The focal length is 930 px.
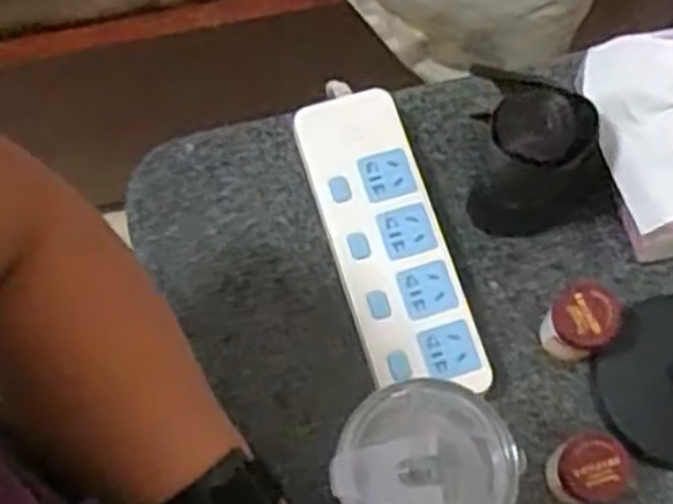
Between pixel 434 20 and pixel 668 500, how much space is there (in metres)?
0.593

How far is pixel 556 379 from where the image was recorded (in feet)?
1.969

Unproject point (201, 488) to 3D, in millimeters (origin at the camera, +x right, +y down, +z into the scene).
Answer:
(-55, 98, 387)

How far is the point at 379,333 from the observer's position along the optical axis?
579 millimetres

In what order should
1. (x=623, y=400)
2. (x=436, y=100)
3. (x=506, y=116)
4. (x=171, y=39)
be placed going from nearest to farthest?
(x=506, y=116) < (x=623, y=400) < (x=436, y=100) < (x=171, y=39)

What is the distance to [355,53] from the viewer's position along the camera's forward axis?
3.407 ft

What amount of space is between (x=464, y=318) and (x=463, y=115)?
0.510 feet

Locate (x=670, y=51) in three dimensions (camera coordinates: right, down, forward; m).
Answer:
(0.213, -0.127, 0.577)

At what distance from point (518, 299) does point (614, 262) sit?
0.229 ft

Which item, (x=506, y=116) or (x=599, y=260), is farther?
(x=599, y=260)

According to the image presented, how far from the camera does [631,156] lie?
0.568 meters

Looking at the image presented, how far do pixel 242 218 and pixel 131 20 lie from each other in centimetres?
42.9

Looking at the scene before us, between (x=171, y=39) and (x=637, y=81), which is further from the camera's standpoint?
(x=171, y=39)

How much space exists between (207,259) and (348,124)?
0.131 m

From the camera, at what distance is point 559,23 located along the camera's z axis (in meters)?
1.008

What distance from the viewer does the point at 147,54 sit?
1015 millimetres

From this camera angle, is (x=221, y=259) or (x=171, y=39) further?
(x=171, y=39)

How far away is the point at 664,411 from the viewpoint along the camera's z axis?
1.937 ft

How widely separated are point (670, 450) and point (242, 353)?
283 millimetres

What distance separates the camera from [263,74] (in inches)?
41.16

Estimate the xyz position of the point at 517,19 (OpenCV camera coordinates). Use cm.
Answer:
(19.5, -25.1, 98.9)

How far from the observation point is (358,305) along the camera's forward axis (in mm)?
584

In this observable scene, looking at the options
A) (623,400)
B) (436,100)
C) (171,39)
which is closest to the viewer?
(623,400)
